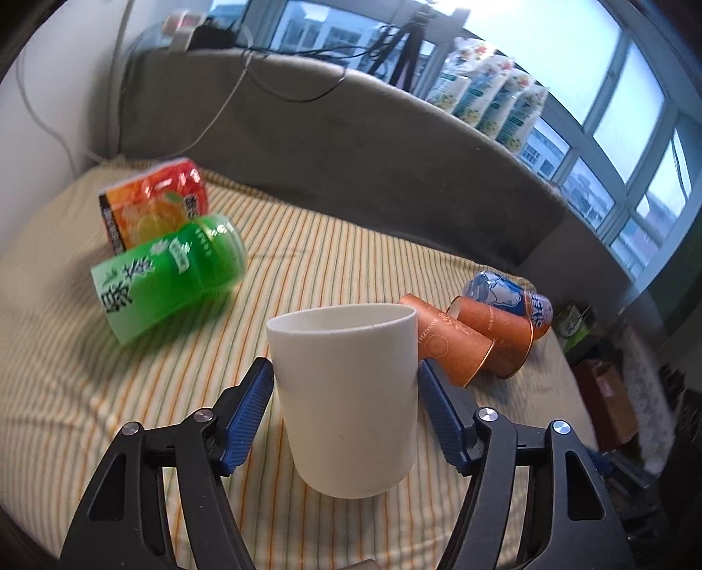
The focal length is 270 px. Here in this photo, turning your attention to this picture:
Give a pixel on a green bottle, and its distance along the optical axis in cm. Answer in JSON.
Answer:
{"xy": [169, 276], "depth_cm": 14.9}

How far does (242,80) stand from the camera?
0.261 m

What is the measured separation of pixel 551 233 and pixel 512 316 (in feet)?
1.184

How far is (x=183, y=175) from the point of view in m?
0.182

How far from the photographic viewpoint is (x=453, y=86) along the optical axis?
15.75 inches

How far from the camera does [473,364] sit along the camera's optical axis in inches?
6.75

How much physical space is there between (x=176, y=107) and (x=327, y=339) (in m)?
0.425

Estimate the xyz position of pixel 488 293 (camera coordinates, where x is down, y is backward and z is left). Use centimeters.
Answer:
(0.2, -27.1, -15.9)

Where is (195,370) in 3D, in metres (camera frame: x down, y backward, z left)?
(0.056, -0.163, 0.106)

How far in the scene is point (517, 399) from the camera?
0.243 m

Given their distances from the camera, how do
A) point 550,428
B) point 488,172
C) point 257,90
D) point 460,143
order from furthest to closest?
point 488,172 > point 460,143 > point 257,90 > point 550,428

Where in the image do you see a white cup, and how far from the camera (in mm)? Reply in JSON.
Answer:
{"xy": [345, 400], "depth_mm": 98}

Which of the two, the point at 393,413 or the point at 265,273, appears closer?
the point at 393,413

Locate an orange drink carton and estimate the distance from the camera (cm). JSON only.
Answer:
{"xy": [151, 204], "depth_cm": 16.3}

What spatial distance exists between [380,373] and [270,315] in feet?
0.472

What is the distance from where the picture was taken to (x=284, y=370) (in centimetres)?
10.7

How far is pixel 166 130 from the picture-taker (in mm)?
296

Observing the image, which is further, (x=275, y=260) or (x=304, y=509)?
(x=275, y=260)

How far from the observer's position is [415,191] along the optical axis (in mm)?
392

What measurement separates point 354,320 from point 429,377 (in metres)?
0.060
